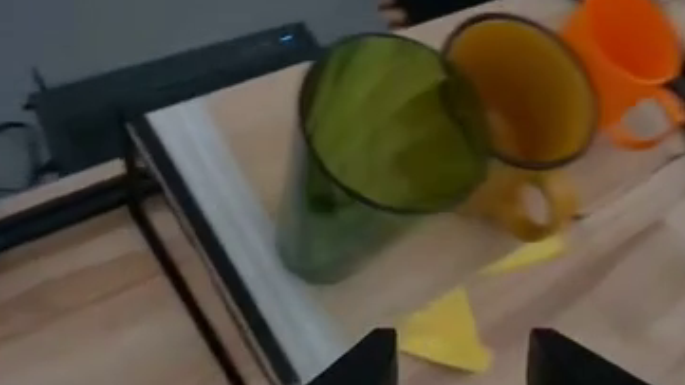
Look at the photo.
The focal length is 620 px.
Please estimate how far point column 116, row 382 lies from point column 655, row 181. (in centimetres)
Just about 61.3 cm.
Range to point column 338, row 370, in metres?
About 0.084 m from the camera.
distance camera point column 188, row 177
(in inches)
15.6 in or so.
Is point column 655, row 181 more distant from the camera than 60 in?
no
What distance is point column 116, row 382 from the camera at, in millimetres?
It's 478 mm away.
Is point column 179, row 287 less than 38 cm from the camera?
no
